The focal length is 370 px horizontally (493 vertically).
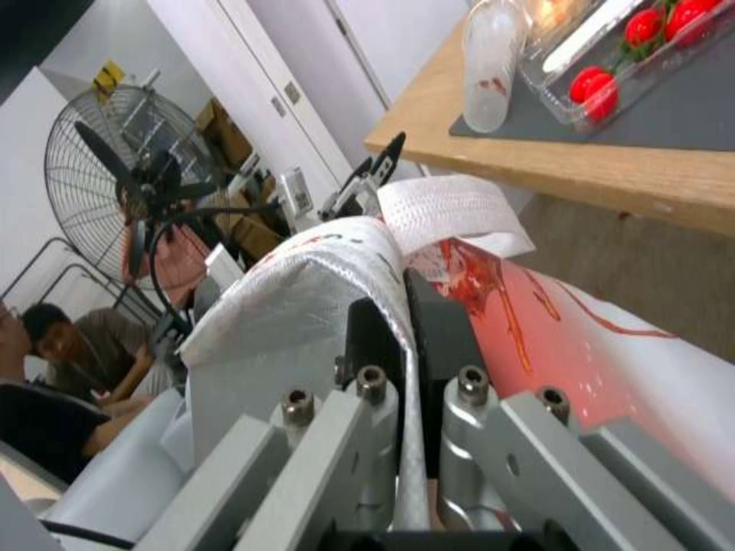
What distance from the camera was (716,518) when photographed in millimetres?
61

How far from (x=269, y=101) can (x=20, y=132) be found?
2.866m

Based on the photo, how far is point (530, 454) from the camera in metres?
0.071

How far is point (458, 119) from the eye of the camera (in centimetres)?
58.1

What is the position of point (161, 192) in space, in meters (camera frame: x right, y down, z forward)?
(-0.663, -0.207, 1.183)

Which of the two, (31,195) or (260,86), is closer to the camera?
(260,86)

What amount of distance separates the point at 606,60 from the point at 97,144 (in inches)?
50.38

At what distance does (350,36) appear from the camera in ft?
3.875

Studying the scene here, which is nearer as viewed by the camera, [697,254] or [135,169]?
[697,254]

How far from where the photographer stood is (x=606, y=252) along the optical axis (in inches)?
45.85

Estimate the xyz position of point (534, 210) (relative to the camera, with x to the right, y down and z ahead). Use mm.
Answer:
(671, -207, 1497)

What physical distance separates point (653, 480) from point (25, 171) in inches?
148.27

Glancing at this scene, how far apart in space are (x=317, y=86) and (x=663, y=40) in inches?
39.40

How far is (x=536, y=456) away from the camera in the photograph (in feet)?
0.230

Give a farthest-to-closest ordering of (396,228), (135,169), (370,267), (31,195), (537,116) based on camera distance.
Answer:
(31,195) → (135,169) → (537,116) → (396,228) → (370,267)

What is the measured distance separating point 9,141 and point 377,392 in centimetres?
375.3

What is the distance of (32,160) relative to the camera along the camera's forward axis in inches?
107.57

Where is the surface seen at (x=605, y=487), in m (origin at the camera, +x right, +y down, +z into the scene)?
(0.041, 0.027, 0.063)

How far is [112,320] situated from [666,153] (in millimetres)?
2388

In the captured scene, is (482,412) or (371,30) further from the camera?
(371,30)

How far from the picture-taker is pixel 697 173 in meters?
0.253

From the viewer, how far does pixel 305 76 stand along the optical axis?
1.170m

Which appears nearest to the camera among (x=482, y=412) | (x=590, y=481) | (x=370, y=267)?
(x=590, y=481)
